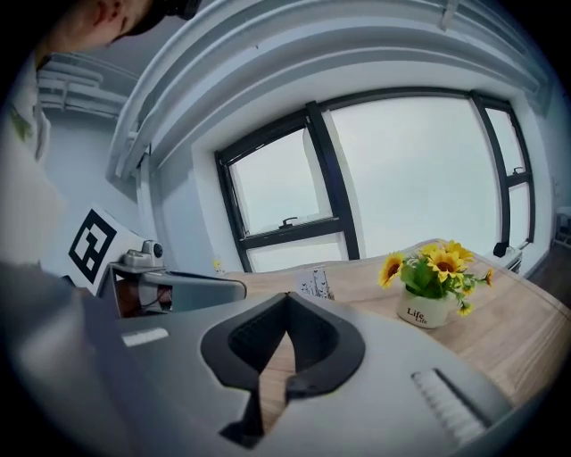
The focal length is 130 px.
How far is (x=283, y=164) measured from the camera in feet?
3.21

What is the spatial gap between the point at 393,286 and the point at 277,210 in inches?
35.04

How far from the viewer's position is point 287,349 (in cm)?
24.9

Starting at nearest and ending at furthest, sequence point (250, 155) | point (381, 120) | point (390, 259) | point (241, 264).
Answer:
point (390, 259) → point (381, 120) → point (250, 155) → point (241, 264)

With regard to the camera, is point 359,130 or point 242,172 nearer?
point 359,130

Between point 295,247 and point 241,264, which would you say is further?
point 241,264

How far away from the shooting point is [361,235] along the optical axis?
32.96 inches

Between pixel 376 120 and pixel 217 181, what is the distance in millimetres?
1333

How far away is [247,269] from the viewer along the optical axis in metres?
1.14

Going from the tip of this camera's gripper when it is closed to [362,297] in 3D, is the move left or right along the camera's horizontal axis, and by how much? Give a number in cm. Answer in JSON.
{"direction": "right", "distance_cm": 23.5}

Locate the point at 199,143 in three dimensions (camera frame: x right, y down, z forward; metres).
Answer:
(-0.707, -0.667, 0.870)

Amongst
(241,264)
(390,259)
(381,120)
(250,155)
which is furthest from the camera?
(241,264)

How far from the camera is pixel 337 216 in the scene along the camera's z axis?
862 mm

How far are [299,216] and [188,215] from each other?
2.940ft

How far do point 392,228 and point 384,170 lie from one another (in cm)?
39.1

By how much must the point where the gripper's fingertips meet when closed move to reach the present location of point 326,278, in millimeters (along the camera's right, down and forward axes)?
(113, 92, 241)

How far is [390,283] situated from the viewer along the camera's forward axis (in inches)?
8.37

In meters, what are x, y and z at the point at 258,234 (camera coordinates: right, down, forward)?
(-0.247, 0.070, 1.131)

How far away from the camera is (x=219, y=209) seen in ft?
3.40

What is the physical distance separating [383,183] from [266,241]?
3.105 feet

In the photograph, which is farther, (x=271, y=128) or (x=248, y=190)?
(x=248, y=190)

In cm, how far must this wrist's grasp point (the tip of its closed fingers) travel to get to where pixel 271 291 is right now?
49.4

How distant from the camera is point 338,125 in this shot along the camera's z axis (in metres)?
0.79

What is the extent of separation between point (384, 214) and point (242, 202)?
112.4 cm

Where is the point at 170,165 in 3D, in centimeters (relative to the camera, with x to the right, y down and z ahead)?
(-113.4, -59.0, 100.4)

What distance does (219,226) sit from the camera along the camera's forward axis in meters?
1.00

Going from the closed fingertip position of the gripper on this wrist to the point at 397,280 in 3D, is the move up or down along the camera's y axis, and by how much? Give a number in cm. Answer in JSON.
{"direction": "down", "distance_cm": 12.6}
